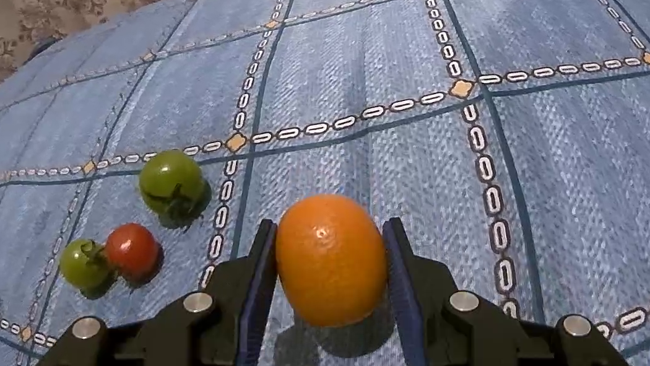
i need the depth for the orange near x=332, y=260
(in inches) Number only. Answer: 3.8
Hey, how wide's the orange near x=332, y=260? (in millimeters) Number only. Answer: 31
